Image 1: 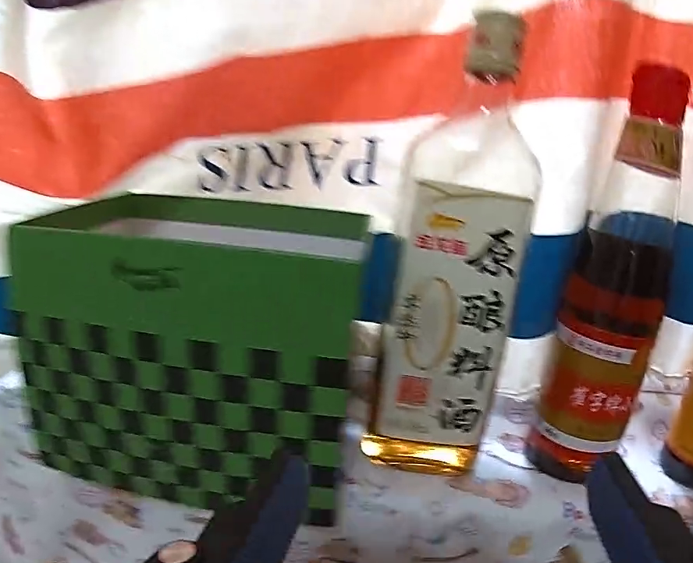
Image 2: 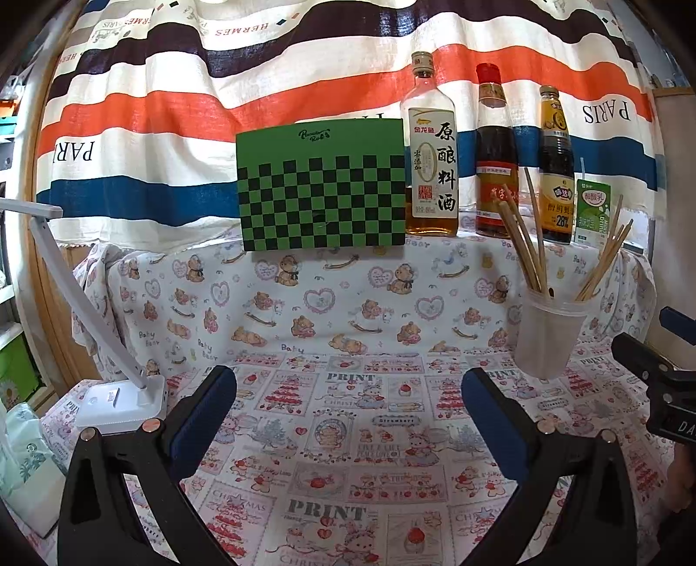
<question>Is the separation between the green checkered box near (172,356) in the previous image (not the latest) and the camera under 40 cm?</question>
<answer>Yes</answer>
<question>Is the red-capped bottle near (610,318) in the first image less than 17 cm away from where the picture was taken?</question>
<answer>No</answer>
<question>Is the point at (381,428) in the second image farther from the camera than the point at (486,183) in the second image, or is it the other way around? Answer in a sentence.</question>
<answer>Ranking the point at (381,428) in the second image and the point at (486,183) in the second image by depth, the farther comes out as the point at (486,183) in the second image.</answer>
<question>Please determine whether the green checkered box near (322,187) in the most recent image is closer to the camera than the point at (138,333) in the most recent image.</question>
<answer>Yes</answer>
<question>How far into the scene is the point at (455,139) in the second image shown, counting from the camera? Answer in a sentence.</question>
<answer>From the lens, the point at (455,139) in the second image shown is about 26.7 cm away.</answer>
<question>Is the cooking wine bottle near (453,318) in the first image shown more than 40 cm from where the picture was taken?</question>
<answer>No</answer>
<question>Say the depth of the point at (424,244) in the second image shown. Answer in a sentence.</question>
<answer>The distance from the camera to the point at (424,244) in the second image shown comes out to 28.7 cm.</answer>
